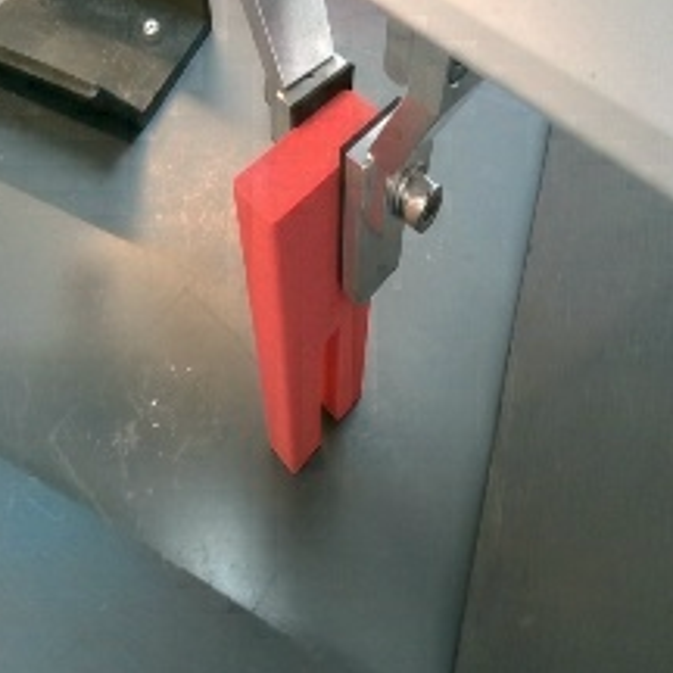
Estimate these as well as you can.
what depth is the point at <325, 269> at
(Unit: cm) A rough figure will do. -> roughly 14 centimeters
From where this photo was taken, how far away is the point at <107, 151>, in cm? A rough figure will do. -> roughly 25 centimeters
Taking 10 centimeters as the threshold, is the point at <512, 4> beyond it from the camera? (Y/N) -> N
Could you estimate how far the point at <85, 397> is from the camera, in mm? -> roughly 196 millimeters
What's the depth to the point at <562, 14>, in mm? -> roughly 64 millimeters
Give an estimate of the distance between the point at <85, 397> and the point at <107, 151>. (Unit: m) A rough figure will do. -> roughly 0.11 meters
